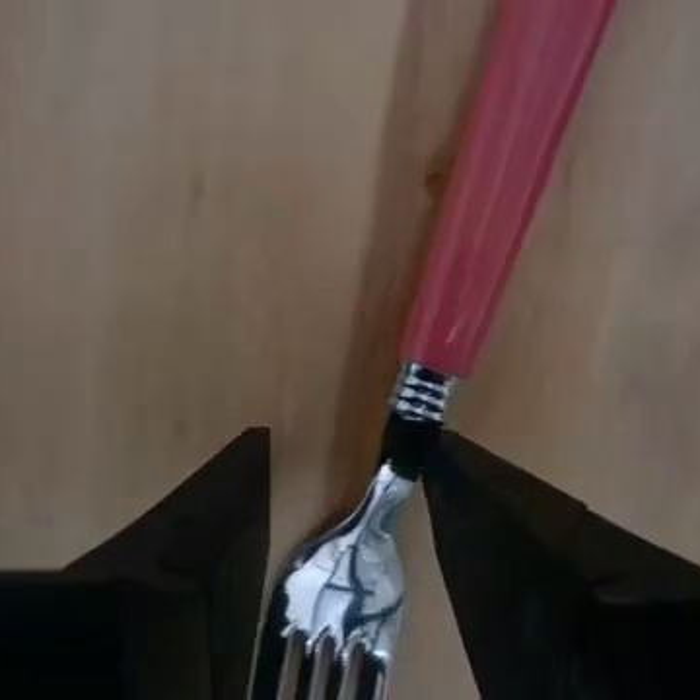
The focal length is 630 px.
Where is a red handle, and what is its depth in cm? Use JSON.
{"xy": [547, 32], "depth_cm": 9.7}
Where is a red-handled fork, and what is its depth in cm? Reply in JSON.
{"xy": [335, 603], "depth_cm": 11.4}
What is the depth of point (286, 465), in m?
0.117
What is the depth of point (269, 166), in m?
0.106
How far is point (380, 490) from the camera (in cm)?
11.1
